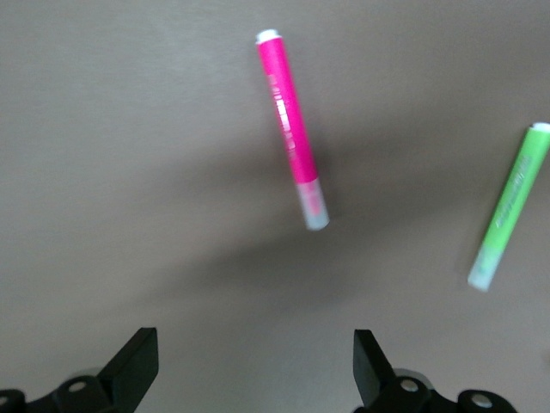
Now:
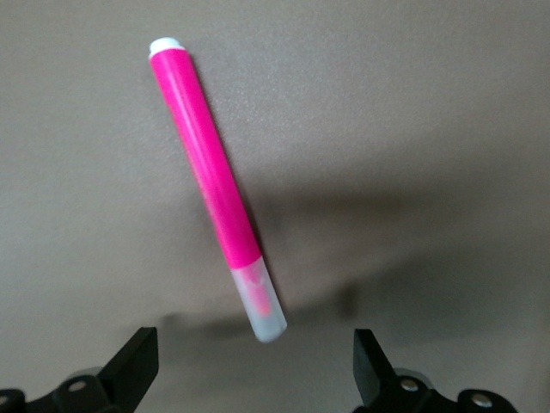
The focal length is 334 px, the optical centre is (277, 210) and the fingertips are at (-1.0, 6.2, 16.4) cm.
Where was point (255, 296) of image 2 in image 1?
[311, 202]
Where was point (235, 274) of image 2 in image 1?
[299, 186]
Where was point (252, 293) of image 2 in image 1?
[309, 200]
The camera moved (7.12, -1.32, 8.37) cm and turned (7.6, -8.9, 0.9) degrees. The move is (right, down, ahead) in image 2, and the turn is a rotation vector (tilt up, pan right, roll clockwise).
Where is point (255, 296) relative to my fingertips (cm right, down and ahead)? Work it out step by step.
In image 1: (311, 202)
Lens distortion: small
Without the rotation = (311, 202) rotated by (-7.6, 8.9, -0.9) degrees = (365, 246)
Shift in x = 365 - 255 = 110 px
Pixels from centre = 365 - 277 = 88 px
Depth = (focal length * move right - pixels from centre * move ahead) / shift = (334 * 7.12 - 88 * 8.37) / 110 = (2378.08 - 736.56) / 110 = 1641.52 / 110 = 14.9 cm
Right of the camera = (x - centre x) * depth / focal length = (255 - 277) * 14.9 / 334 = -1.0 cm
Down from the camera = (y - centre y) * depth / focal length = (296 - 210) * 14.9 / 334 = 3.8 cm
Offset = (right, down, depth) - fingertips = (-1.0, 3.8, 14.9) - (-1.0, 6.2, 16.4) = (0.0, -2.4, -1.5) cm
Would closing now pinch that exact spot? no
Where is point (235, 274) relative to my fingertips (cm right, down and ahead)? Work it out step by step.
In image 1: (299, 186)
Lens distortion: small
Without the rotation = (299, 186) rotated by (-7.6, 8.9, -0.9) degrees = (352, 230)
Shift in x = 352 - 235 = 117 px
Pixels from centre = 352 - 277 = 75 px
Depth = (focal length * move right - pixels from centre * move ahead) / shift = (334 * 7.12 - 75 * 8.37) / 117 = (2378.08 - 627.75) / 117 = 1750.33 / 117 = 15.0 cm
Right of the camera = (x - centre x) * depth / focal length = (235 - 277) * 15.0 / 334 = -1.9 cm
Down from the camera = (y - centre y) * depth / focal length = (274 - 210) * 15.0 / 334 = 2.9 cm
Offset = (right, down, depth) - fingertips = (-1.9, 2.9, 15.0) - (-1.0, 6.2, 16.4) = (-0.9, -3.3, -1.4) cm
Would closing now pinch that exact spot? no
